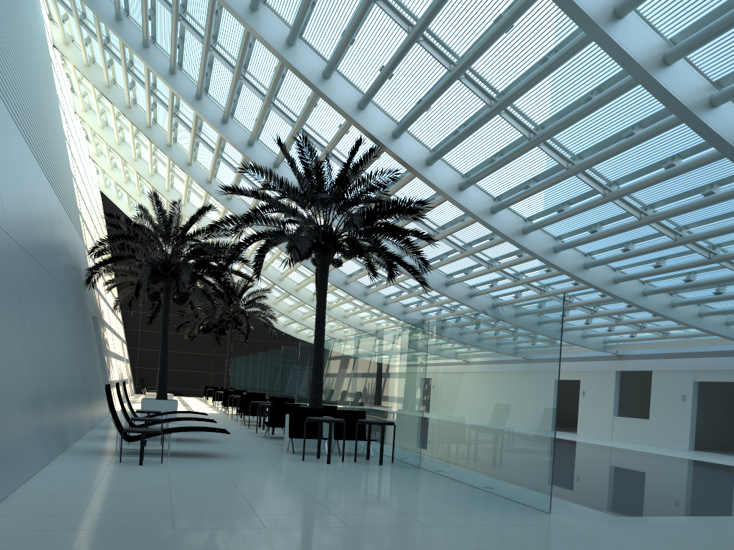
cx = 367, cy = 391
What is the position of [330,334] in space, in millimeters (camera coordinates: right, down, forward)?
(-2237, -3532, 38618)

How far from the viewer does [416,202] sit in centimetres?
1371

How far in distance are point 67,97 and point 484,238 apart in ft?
61.3

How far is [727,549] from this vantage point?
20.2 feet

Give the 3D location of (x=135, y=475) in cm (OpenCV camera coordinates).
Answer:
(-311, 113, 839)

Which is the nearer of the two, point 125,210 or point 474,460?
point 474,460

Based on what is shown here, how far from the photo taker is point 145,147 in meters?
26.6

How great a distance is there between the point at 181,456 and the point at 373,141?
26.8ft

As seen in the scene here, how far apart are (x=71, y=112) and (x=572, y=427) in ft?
90.7

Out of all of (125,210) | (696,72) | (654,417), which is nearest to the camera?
(696,72)

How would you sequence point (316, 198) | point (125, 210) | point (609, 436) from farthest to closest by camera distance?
1. point (125, 210)
2. point (609, 436)
3. point (316, 198)

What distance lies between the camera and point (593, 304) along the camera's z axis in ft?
63.7

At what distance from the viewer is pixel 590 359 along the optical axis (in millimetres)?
25146

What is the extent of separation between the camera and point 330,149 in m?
16.1

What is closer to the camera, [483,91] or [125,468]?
[125,468]

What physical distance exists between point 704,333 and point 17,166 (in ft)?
59.7

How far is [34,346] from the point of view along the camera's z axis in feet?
30.5

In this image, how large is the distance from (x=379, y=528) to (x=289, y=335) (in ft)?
128

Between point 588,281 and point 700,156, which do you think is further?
point 588,281

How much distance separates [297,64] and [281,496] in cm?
995

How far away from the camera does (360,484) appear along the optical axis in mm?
8824

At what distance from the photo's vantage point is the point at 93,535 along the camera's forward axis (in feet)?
17.0

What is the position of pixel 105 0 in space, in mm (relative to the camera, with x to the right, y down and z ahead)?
(-7340, -10960, 17509)
